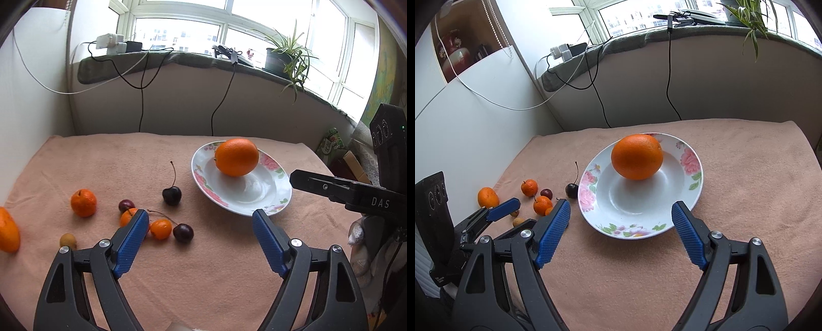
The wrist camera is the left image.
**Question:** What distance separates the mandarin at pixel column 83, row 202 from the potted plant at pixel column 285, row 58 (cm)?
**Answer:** The distance is about 68.1 cm.

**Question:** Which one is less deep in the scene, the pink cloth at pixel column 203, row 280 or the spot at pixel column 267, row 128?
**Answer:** Should be the pink cloth at pixel column 203, row 280.

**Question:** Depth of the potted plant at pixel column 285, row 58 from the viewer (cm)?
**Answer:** That's 39.9 cm.

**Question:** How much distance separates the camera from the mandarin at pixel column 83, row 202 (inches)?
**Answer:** 6.3 in from the camera.

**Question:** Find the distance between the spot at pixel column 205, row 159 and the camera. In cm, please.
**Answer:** The camera is 27.6 cm from the spot at pixel column 205, row 159.

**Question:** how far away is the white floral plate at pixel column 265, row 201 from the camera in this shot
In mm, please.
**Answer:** Looks like 233 mm.

